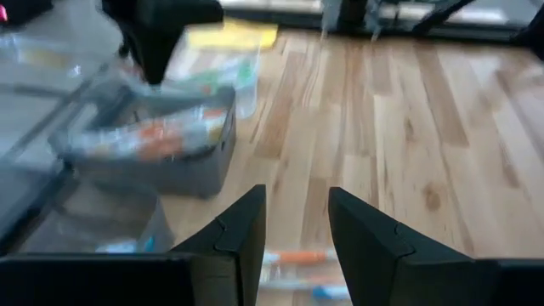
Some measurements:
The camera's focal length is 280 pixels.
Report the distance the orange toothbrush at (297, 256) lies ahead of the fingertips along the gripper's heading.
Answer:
approx. 14.2 cm
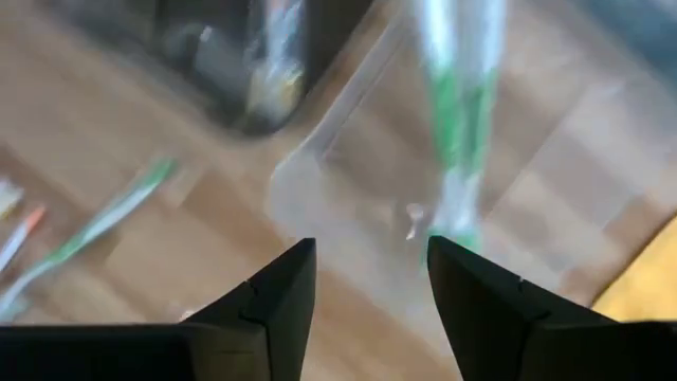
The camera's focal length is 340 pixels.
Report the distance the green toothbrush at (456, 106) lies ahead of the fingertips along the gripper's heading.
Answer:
approx. 13.5 cm
